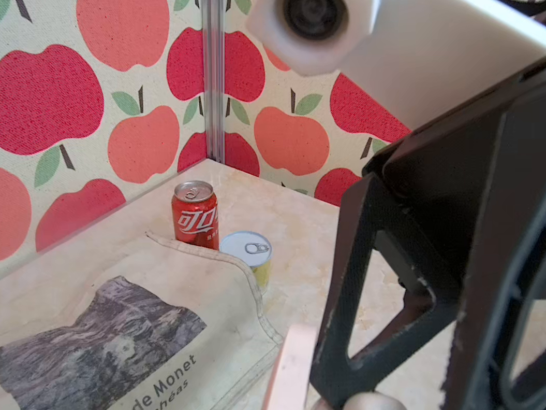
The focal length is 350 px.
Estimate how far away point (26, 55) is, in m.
0.483
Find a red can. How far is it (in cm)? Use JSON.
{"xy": [195, 215], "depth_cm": 47.5}
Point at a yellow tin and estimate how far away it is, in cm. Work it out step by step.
Pixel: (248, 255)
Edge pixels: (231, 233), (270, 270)
Size in the image = sqrt((270 - 231)^2 + (270 - 233)^2) = 54 px
Physical size ≈ 7.7 cm
Depth = focal length * physical size / size in the image = 350 * 7.7 / 54 = 49.9 cm
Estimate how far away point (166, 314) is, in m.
0.373
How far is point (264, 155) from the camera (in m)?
0.835
